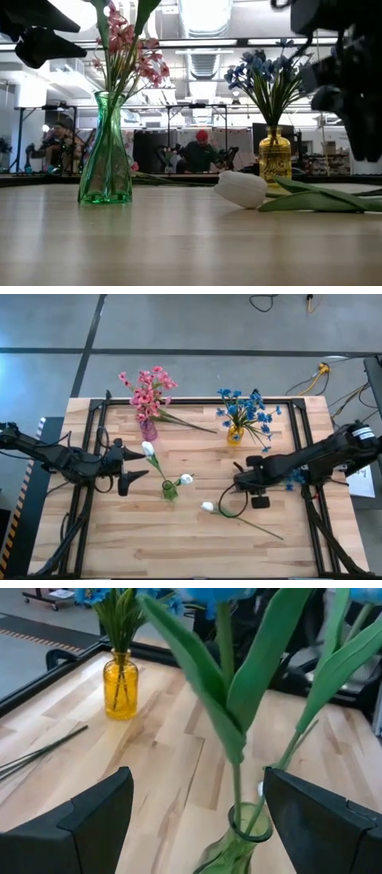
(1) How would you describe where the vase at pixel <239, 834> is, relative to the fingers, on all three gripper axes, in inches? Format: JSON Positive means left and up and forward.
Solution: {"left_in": -1.5, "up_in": -3.4, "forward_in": 2.5}
